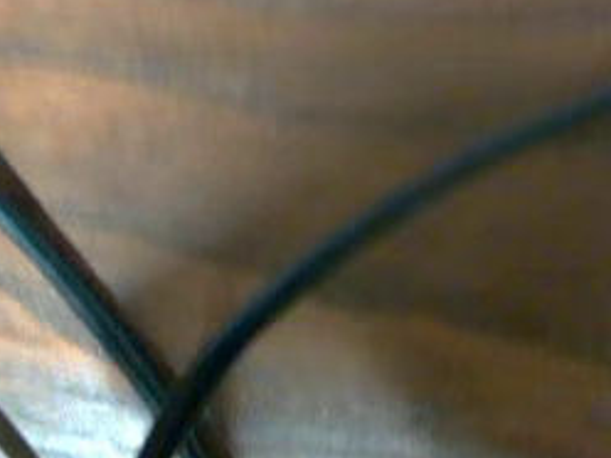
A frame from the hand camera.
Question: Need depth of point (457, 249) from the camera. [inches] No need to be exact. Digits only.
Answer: 5

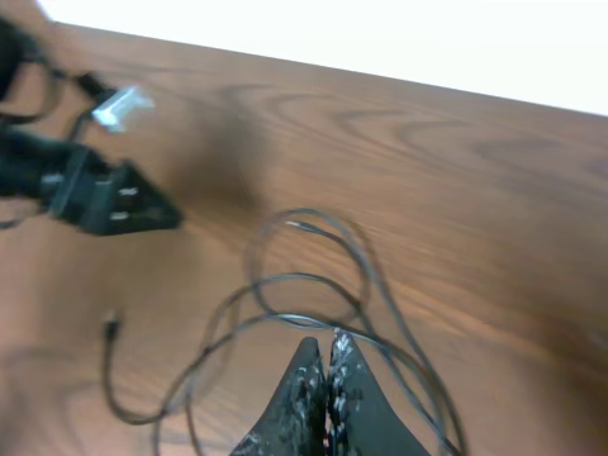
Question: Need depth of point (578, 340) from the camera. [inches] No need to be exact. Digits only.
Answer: 15

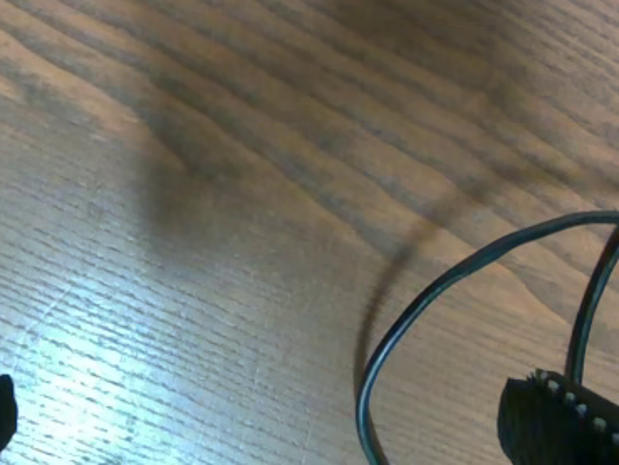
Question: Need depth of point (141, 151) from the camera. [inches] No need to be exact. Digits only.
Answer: 7

